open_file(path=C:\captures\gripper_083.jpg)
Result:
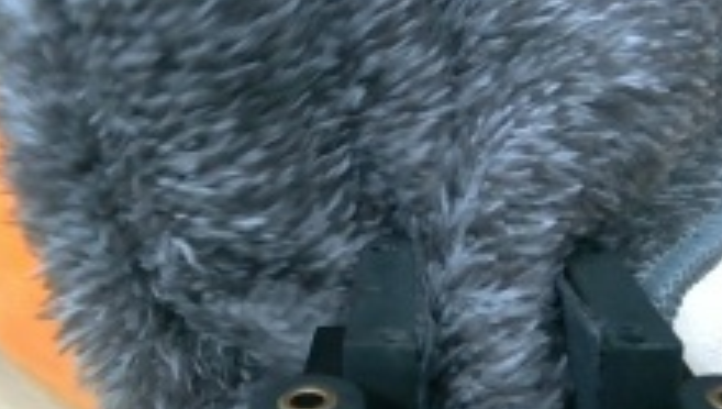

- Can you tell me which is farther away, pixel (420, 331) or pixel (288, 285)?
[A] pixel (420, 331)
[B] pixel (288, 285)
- [B] pixel (288, 285)
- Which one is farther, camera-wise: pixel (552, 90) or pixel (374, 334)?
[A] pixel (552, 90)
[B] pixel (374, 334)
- [A] pixel (552, 90)
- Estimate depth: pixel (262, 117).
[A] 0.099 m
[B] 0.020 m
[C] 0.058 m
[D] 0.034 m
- [A] 0.099 m
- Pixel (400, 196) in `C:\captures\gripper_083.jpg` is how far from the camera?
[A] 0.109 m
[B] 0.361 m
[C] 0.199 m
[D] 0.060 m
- [A] 0.109 m
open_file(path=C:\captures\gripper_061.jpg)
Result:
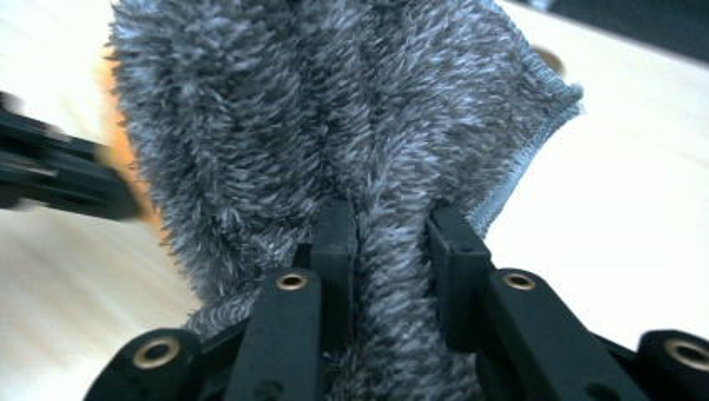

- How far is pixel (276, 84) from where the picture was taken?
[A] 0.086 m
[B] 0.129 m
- [A] 0.086 m
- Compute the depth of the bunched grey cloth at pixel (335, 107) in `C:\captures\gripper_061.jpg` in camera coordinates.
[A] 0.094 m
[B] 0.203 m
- [A] 0.094 m
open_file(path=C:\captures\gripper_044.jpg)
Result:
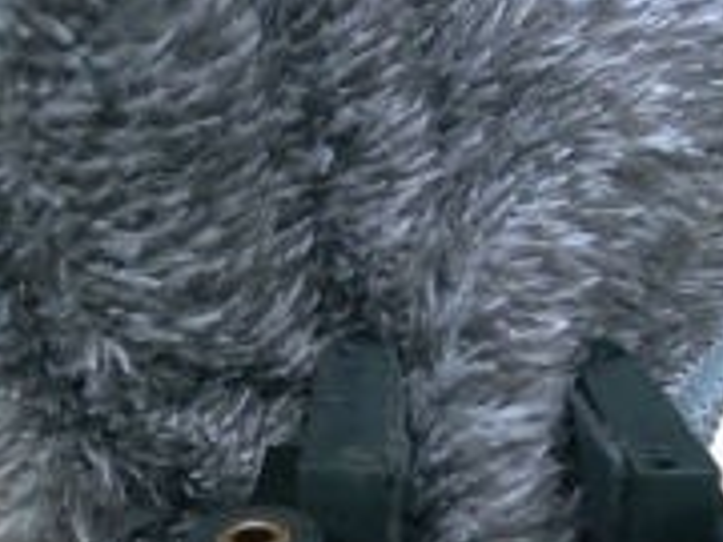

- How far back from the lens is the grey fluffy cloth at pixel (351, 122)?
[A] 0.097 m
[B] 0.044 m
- [A] 0.097 m
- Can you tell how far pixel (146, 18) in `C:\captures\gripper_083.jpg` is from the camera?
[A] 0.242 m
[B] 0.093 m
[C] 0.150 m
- [B] 0.093 m
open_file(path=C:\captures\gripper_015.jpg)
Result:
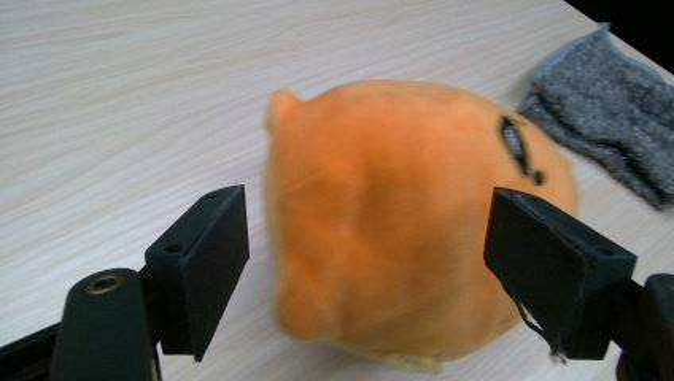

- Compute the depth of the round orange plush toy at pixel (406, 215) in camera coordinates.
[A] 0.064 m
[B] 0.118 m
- [B] 0.118 m
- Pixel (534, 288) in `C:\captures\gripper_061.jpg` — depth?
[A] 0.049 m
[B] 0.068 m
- [B] 0.068 m
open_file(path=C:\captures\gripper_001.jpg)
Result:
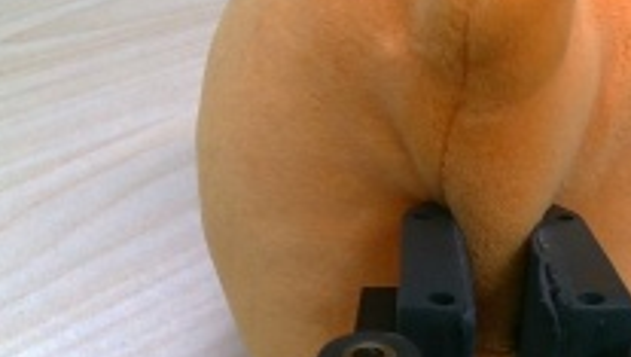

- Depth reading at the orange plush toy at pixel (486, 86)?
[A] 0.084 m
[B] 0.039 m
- [A] 0.084 m
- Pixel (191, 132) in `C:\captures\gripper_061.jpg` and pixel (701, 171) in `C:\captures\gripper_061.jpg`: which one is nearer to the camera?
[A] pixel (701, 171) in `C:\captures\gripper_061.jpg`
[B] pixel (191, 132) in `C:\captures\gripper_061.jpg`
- [B] pixel (191, 132) in `C:\captures\gripper_061.jpg`
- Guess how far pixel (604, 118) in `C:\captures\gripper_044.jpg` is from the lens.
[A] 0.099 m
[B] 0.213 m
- [A] 0.099 m
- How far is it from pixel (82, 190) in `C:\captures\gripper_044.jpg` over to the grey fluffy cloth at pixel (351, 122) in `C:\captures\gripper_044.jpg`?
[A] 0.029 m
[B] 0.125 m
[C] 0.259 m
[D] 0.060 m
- [A] 0.029 m
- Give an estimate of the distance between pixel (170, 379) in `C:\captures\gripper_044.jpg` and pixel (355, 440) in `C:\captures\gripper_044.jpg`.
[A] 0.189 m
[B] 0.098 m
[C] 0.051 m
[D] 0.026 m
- [D] 0.026 m
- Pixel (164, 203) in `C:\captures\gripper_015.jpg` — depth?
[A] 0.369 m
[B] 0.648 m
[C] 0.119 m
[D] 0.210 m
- [D] 0.210 m
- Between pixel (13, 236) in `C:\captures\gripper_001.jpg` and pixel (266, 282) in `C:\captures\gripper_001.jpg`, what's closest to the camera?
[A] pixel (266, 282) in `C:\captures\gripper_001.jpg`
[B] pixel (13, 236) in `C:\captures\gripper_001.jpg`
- [A] pixel (266, 282) in `C:\captures\gripper_001.jpg`
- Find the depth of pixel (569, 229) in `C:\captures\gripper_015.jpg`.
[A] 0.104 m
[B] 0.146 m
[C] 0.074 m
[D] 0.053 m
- [C] 0.074 m
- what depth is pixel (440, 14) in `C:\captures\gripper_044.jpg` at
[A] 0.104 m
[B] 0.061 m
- [A] 0.104 m
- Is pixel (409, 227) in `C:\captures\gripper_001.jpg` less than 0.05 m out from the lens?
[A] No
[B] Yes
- [A] No
